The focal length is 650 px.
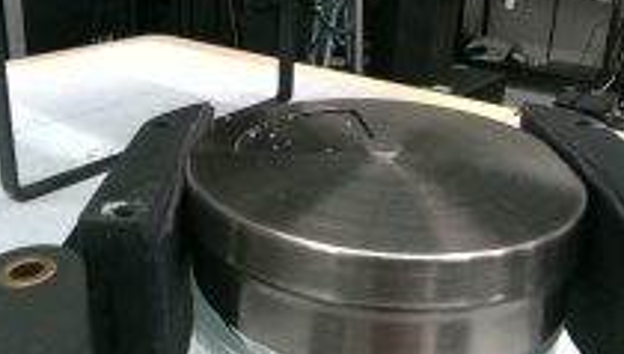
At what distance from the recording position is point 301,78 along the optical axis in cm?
49.4

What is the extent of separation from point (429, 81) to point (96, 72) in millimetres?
2106

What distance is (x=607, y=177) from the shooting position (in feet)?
0.268

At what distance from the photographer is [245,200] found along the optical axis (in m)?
0.075

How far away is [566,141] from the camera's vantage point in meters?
0.093

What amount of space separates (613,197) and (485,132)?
0.024m

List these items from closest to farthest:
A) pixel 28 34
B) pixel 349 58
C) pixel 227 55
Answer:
1. pixel 227 55
2. pixel 28 34
3. pixel 349 58

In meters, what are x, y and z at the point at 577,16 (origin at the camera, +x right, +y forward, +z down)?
(1.219, 2.909, -0.737)

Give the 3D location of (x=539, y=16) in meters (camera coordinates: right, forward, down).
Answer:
(1.079, 3.012, -0.763)

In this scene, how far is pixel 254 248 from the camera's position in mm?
71

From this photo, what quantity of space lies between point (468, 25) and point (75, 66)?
2.979 m

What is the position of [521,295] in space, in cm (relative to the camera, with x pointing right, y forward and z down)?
(2.3, 7.2, 1.3)

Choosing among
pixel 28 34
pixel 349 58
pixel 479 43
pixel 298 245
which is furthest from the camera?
pixel 479 43

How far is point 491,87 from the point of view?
1717 millimetres

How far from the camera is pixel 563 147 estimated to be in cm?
9.3

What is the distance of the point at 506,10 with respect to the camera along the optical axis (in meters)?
3.090

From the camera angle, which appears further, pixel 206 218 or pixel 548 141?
pixel 548 141

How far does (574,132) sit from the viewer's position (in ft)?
0.316

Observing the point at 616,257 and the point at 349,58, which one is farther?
the point at 349,58

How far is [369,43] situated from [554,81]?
0.870m

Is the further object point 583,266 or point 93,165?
point 93,165

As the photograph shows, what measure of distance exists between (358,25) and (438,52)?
347 millimetres
